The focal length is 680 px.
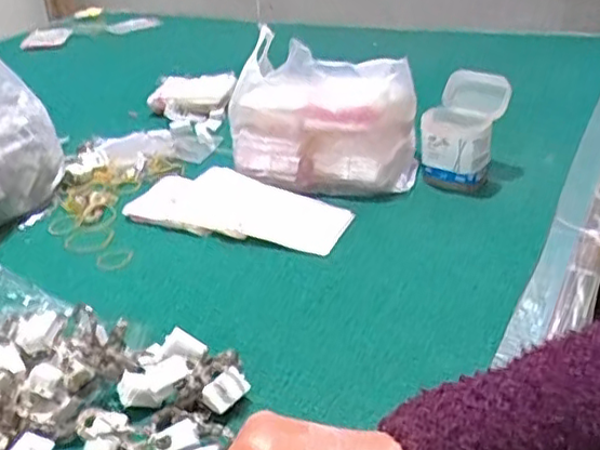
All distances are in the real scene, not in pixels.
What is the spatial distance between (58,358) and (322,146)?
0.343m

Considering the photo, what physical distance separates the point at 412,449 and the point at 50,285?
42.0cm

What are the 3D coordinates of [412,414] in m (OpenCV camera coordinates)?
(0.047, 0.079, 0.286)

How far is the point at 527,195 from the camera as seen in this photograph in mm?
674

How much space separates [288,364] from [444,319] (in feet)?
0.410

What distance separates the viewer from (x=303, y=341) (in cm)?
49.8

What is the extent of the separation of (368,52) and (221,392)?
94.2cm

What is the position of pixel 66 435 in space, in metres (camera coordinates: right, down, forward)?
(-0.145, 0.131, 0.431)

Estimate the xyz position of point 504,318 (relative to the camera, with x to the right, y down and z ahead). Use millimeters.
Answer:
(154, 71, 514)

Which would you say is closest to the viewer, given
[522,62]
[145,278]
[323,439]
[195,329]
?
[323,439]

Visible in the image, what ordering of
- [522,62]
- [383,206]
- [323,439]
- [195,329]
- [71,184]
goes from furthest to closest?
[522,62], [71,184], [383,206], [195,329], [323,439]

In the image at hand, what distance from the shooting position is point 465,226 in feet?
2.043

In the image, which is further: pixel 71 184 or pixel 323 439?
pixel 71 184

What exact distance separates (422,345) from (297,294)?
10.8 centimetres

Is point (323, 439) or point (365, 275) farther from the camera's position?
point (365, 275)

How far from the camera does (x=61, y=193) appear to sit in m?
0.751

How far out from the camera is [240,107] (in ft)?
2.373

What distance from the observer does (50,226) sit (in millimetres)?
688

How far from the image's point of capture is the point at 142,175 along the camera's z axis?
77.8 cm

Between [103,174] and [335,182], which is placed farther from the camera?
[103,174]

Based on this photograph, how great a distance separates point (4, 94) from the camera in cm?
67.4

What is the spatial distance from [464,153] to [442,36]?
53.8 centimetres

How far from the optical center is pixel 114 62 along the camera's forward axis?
1346mm
